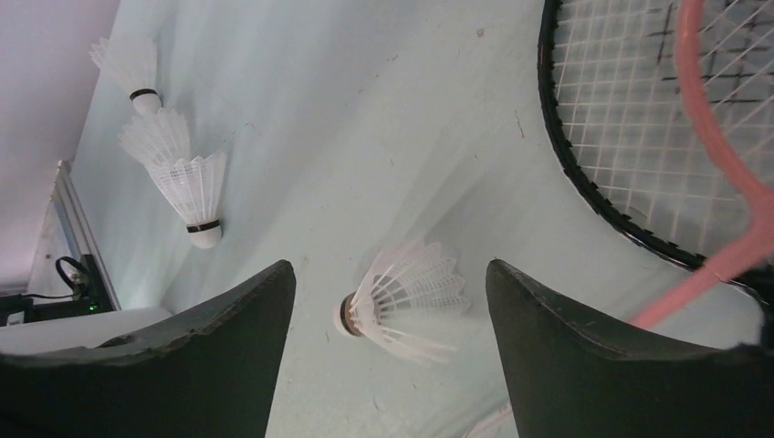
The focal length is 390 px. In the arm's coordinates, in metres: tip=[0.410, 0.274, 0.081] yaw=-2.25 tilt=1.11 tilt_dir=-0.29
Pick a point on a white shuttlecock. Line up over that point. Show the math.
White shuttlecock: at (410, 289)
Where the gripper would land: (476, 262)
Offset right in the picture ≈ -0.042 m
Offset up in the picture ≈ -0.016 m
Picture right, in the arm's axes = (cos(yaw), sin(yaw)) = (cos(-2.25), sin(-2.25)) = (-0.628, -0.778)
Picture up, in the arm's axes = (-sin(yaw), cos(yaw)) = (0.778, -0.628)
Move = offset right * picture right + offset up * picture up = -0.042 * (-0.628, -0.778) + (-0.016) * (0.778, -0.628) = (0.014, 0.043) m
Goal = tip + move = (0.410, 0.274) + (0.014, 0.043) = (0.424, 0.317) m
Length of the move = sqrt(0.014^2 + 0.043^2) = 0.045 m
Already lined up (within 0.02 m)? 0.045 >= 0.02, so no
